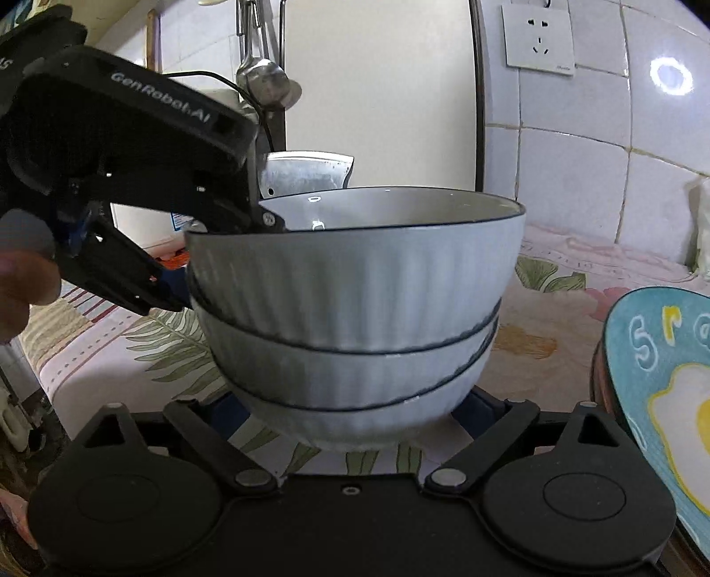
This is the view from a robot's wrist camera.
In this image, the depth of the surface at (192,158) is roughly 8.0 centimetres.
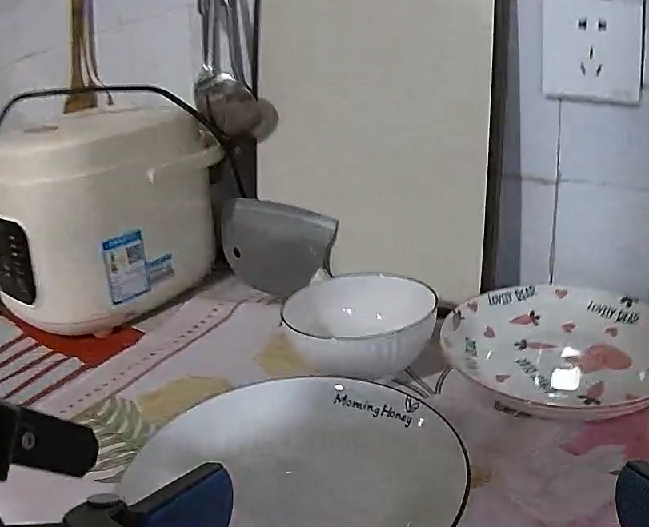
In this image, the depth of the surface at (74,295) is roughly 55.4 centimetres.
